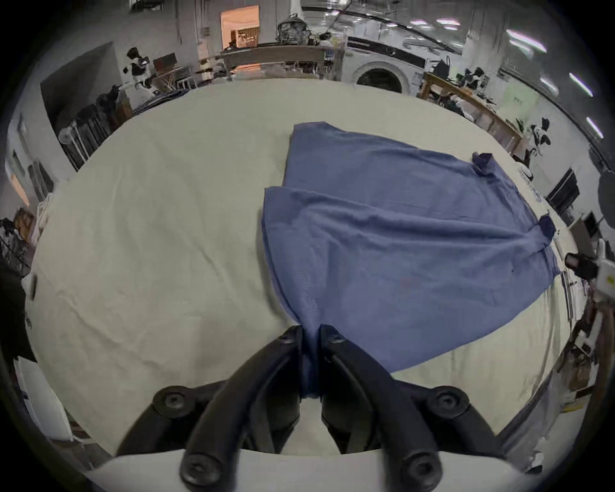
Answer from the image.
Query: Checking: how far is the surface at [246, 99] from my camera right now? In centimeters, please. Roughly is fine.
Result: Maybe 38 centimeters.
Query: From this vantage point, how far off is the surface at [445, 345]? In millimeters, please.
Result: Depth: 142 millimeters.
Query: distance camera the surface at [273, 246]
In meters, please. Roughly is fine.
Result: It's about 0.16 meters away.
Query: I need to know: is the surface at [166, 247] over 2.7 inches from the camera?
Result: Yes.
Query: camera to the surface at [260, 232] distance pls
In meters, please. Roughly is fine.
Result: Close to 0.17 meters.
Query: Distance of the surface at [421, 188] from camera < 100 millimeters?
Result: No.
